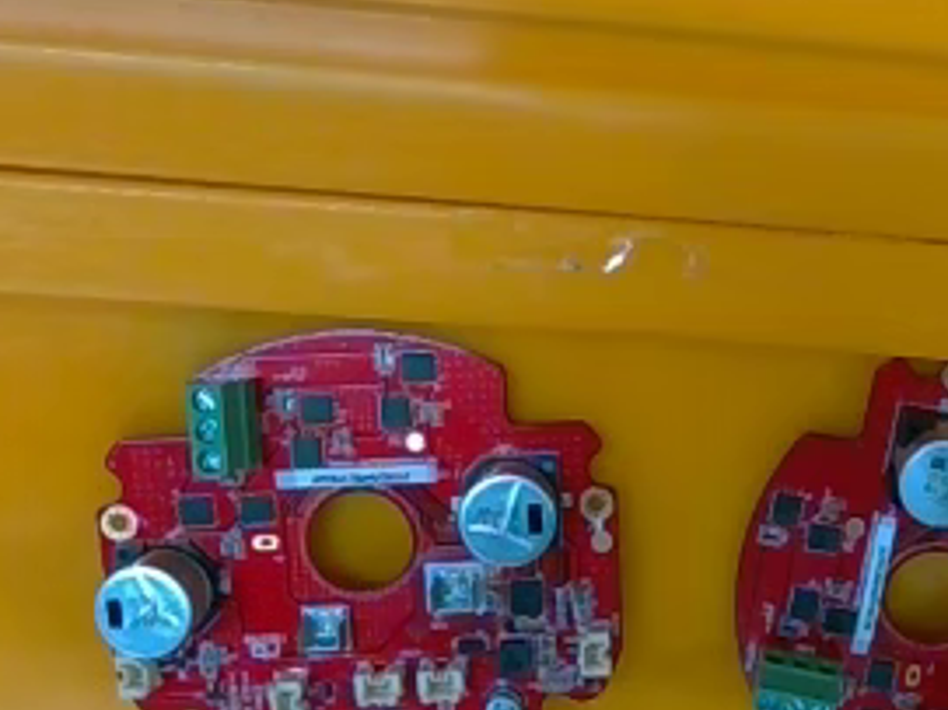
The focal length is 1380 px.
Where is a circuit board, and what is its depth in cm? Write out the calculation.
Pixel: (449, 676)
Endpoints: (106, 578), (617, 578)
Size in the image = 617 - 106 = 511 px
True size ≈ 8.7 cm
Depth = focal length · true size / size in the image = 1380 · 8.7 / 511 = 23.5 cm
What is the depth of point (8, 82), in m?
0.161
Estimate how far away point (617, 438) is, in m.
0.250
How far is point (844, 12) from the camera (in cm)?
22.5
